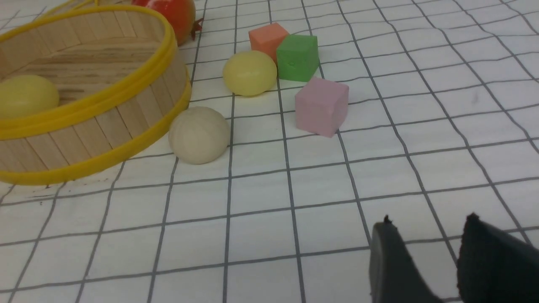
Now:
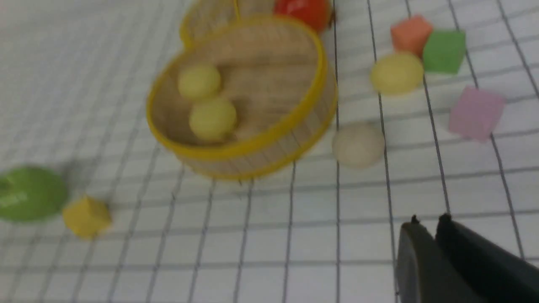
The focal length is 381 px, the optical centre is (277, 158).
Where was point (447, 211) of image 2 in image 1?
[290, 202]
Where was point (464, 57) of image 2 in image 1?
[317, 69]
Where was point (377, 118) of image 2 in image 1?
[227, 117]
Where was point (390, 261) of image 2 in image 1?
[220, 265]
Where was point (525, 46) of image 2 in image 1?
[369, 61]
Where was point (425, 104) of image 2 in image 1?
[276, 104]
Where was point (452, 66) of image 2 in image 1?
[303, 70]
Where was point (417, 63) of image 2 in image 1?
[271, 63]
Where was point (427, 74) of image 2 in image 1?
[280, 80]
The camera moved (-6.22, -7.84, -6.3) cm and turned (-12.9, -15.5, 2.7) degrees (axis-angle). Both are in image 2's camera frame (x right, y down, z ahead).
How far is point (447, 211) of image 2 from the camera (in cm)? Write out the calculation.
In image 1: (290, 202)
Lens distortion: small
Corrected for the turn = (290, 202) rotated by (12.9, 15.5, -2.7) degrees = (397, 112)
Disparity in y = 112 - 211 = -99 px
Pixels from centre = 112 - 158 = -46 px
Depth = (focal length × move down - pixels from centre × move ahead) / disparity = (381 × (-7.84) - (-46) × (-6.3)) / (-99) = (-2987.04 - 289.8) / (-99) = -3276.84 / (-99) = 33.1 cm
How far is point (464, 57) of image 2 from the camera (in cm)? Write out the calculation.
In image 1: (317, 69)
Lens distortion: small
Corrected for the turn = (317, 69) rotated by (12.9, 15.5, -2.7) degrees = (429, -44)
Disparity in y = -44 - 57 = -101 px
Pixels from centre = -44 - 158 = -202 px
Depth = (focal length × move down - pixels from centre × move ahead) / disparity = (381 × (-7.84) - (-202) × (-6.3)) / (-101) = (-2987.04 - 1272.6) / (-101) = -4259.64 / (-101) = 42.2 cm
